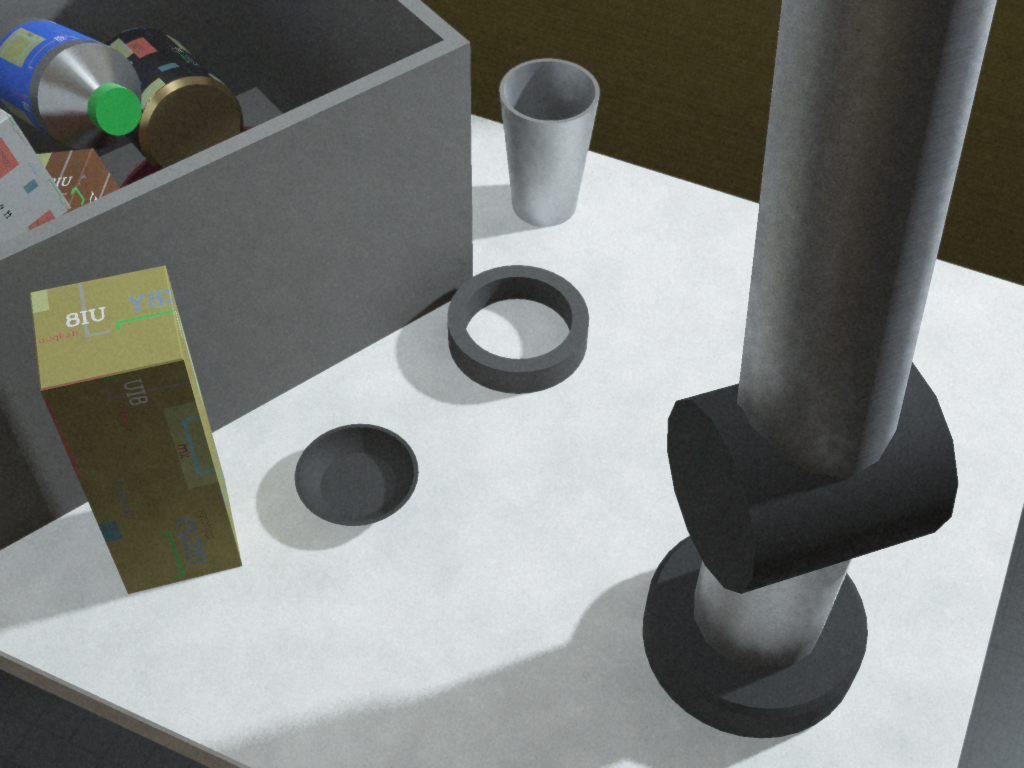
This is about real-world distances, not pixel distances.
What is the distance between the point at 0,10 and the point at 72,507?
35.2 cm

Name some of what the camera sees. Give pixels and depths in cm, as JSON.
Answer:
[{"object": "can", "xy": [176, 99], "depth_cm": 87.8}, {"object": "bowl", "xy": [356, 474], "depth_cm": 86.3}]

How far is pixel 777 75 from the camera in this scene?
499mm

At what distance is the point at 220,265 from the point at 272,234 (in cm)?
3.7

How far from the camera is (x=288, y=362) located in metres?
0.889

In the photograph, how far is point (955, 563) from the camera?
0.832 meters

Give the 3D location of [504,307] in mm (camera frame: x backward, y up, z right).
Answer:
(-960, 56, -5)

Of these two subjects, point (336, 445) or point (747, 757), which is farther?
point (336, 445)

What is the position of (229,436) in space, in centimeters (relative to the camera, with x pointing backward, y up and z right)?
(-88.5, -3.5, -18.9)

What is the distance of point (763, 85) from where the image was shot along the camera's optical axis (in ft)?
4.278

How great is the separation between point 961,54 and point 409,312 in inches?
21.01

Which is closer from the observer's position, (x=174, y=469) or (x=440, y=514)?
(x=174, y=469)

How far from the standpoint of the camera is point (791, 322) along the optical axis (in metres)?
0.551

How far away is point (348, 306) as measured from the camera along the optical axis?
2.923ft

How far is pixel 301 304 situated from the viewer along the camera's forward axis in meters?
0.858

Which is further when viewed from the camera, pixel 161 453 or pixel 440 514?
pixel 440 514

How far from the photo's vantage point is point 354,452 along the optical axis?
0.873 meters

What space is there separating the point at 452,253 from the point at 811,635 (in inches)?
14.46
